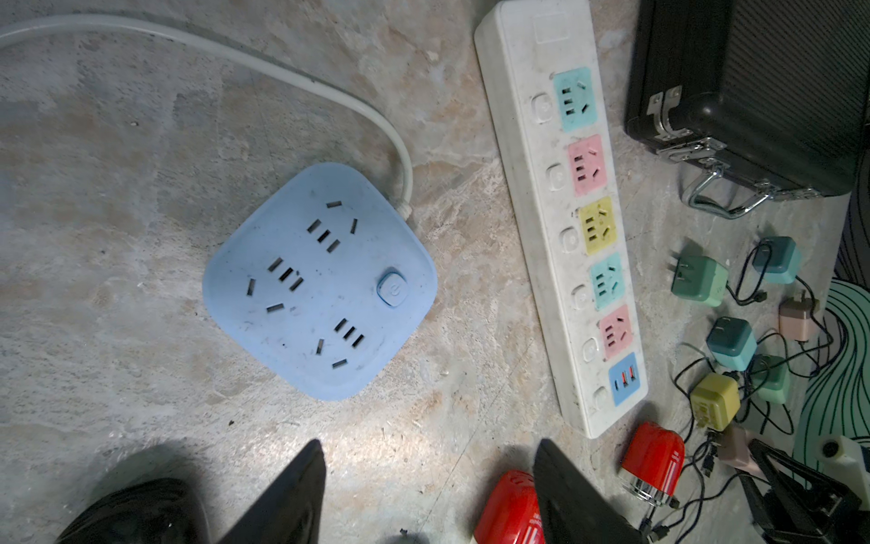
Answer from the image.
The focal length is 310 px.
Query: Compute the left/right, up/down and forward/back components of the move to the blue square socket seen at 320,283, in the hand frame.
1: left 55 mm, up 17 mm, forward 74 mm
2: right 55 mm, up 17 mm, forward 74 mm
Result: 1
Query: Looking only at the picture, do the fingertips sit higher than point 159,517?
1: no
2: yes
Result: 2
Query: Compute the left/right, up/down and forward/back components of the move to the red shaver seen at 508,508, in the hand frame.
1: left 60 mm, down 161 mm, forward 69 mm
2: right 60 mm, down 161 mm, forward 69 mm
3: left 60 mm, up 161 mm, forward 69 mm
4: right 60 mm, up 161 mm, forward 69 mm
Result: 2
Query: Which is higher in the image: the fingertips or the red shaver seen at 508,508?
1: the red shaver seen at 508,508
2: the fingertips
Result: 2
